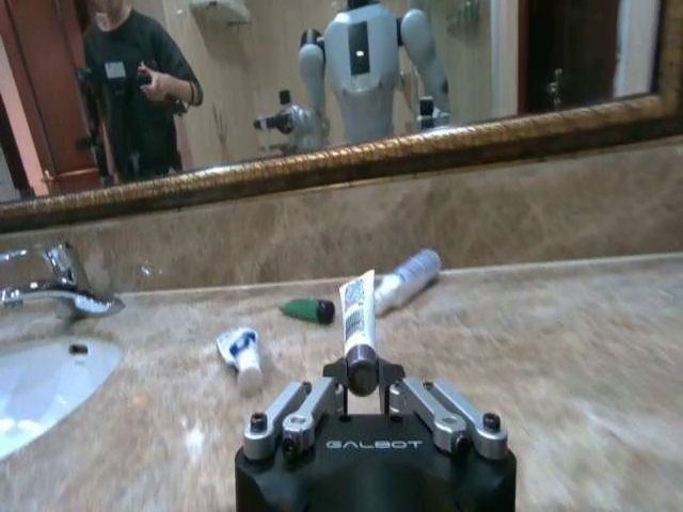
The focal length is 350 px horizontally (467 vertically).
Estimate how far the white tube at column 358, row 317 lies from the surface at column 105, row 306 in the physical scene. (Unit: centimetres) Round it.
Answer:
65 cm or so.
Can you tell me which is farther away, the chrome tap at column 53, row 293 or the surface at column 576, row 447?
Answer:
The chrome tap at column 53, row 293 is the farther one.
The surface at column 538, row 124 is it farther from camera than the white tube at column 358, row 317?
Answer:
yes
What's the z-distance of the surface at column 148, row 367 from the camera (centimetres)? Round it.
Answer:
It's about 49 cm away.
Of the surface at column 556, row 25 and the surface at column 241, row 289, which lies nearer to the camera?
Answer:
The surface at column 241, row 289 is nearer the lens.
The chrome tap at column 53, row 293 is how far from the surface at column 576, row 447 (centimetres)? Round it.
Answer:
I'd say 82 cm.
